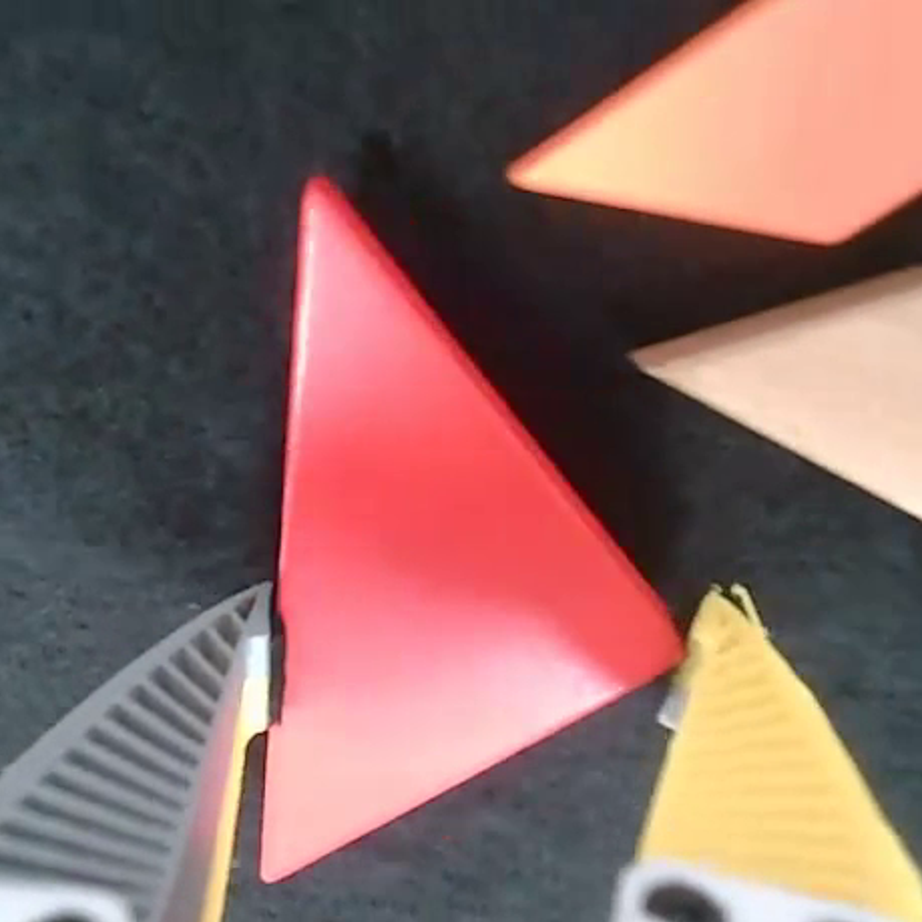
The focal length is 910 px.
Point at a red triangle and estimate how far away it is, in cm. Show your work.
Location: (465, 611)
Opposite edges: (283, 528), (618, 550)
Span in pixels = sqrt((618 - 283)^2 + (550 - 528)^2) = 336 px
Physical span: about 4.1 cm
Depth = focal length * physical span / span in pixels = 910 * 4.1 / 336 = 11.1 cm
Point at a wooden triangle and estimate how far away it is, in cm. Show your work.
Location: (852, 376)
Opposite edges: (800, 453), (895, 274)
Span in pixels = sqrt((895 - 800)^2 + (453 - 274)^2) = 203 px
Physical span: about 2.4 cm
Depth = focal length * physical span / span in pixels = 910 * 2.4 / 203 = 10.8 cm
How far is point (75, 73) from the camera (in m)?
0.103
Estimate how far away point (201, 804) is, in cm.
9.1
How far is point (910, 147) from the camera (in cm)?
10.0
